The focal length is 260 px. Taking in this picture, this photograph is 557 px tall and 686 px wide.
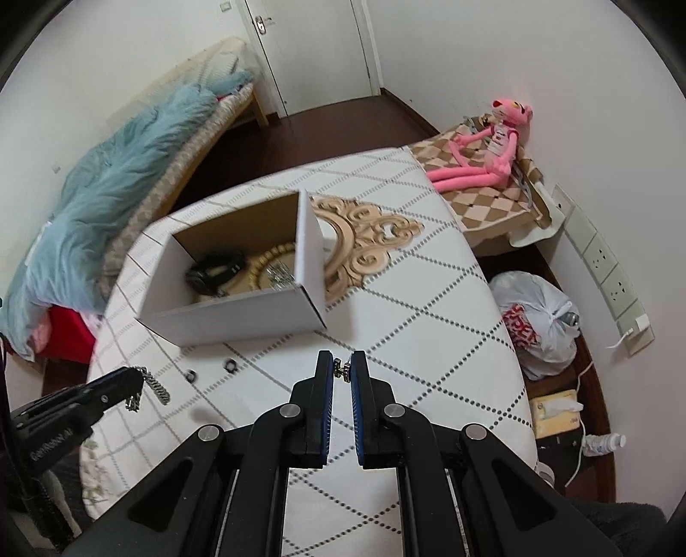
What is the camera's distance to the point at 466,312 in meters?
0.216

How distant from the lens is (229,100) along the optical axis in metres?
1.175

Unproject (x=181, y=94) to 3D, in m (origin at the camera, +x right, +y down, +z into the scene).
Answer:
(-0.972, -1.202, 1.052)

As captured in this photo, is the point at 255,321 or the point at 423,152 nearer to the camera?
the point at 255,321

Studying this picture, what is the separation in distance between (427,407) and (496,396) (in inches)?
2.28

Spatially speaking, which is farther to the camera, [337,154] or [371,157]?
[337,154]

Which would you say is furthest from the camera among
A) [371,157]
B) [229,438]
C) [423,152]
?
[423,152]

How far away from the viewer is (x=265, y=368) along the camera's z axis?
0.228 meters

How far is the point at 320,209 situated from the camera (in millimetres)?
336

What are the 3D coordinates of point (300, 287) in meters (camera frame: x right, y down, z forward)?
(-0.028, -0.003, 0.182)

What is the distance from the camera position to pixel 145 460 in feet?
0.610

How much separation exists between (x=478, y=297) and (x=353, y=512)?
210mm

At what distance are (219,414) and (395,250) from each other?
241 millimetres

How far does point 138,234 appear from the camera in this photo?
553mm

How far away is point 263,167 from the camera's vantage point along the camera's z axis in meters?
1.426

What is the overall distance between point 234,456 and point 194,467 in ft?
0.048

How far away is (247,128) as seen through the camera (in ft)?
6.609

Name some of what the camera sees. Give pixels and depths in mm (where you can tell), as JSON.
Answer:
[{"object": "small silver earring", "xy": [342, 369]}, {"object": "pink plush toy", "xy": [485, 146], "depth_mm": 633}, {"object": "box", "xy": [240, 319], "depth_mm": 213}, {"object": "plastic bag", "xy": [536, 321], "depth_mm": 429}, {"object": "hanging chain", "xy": [157, 388]}]
